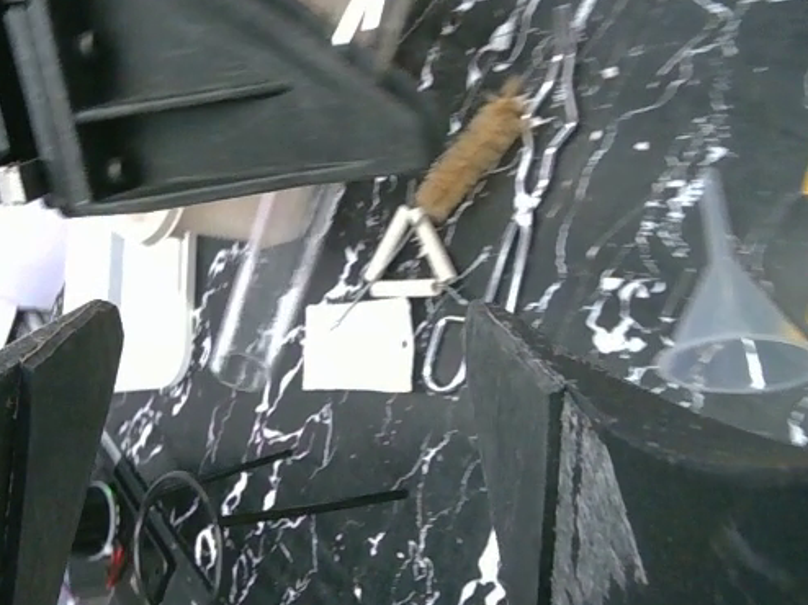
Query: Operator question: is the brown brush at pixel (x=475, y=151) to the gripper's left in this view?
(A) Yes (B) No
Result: (B) No
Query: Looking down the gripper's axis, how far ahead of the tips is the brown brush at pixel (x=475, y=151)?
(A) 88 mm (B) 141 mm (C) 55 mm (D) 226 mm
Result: (D) 226 mm
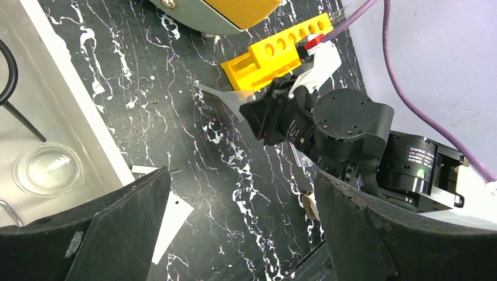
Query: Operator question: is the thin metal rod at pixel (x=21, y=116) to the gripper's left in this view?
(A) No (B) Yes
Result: (B) Yes
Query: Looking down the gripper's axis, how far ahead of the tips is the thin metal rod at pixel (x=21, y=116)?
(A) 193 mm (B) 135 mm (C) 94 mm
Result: (C) 94 mm
